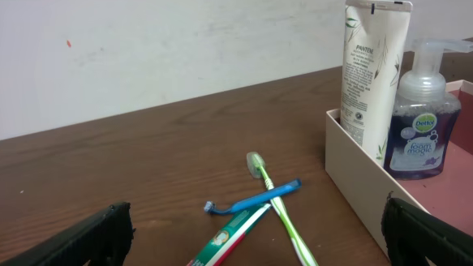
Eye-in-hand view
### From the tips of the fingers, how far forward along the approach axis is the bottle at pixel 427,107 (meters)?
~0.181 m

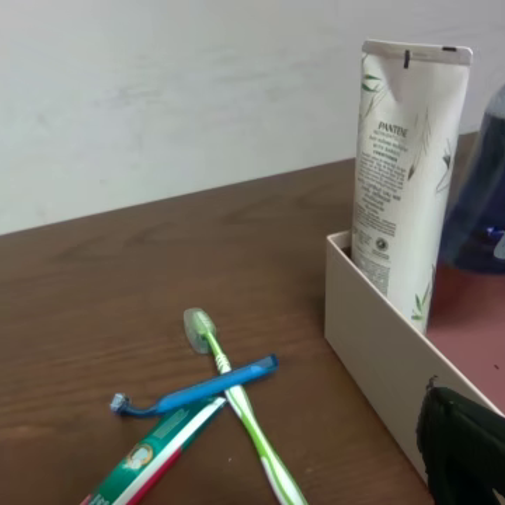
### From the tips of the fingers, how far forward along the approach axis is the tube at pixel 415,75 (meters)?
~0.168 m

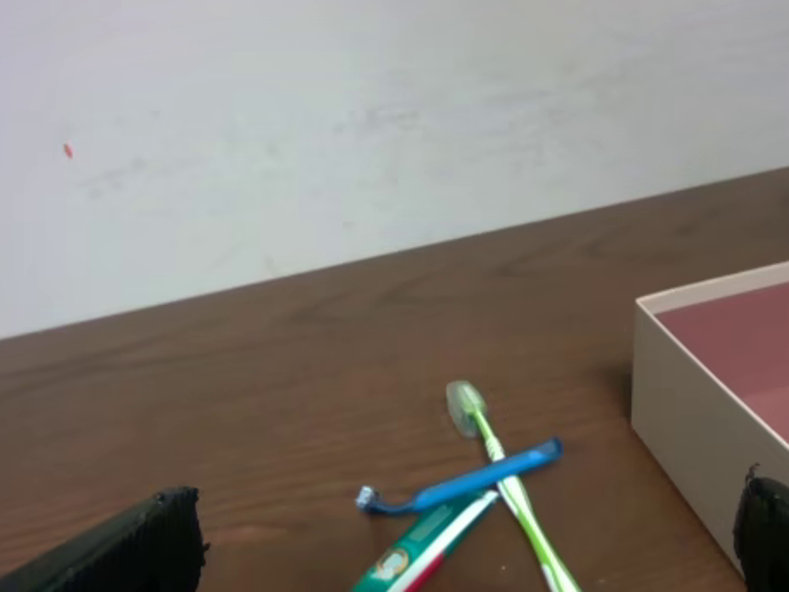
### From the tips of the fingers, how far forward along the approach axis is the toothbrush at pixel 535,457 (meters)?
~0.177 m

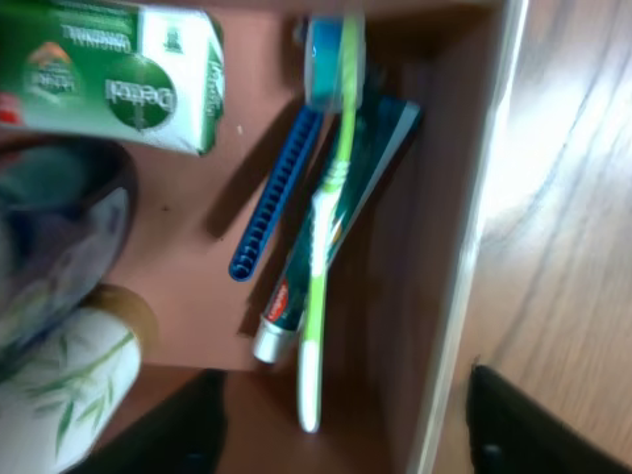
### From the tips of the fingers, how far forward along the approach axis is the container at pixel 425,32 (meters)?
~0.137 m

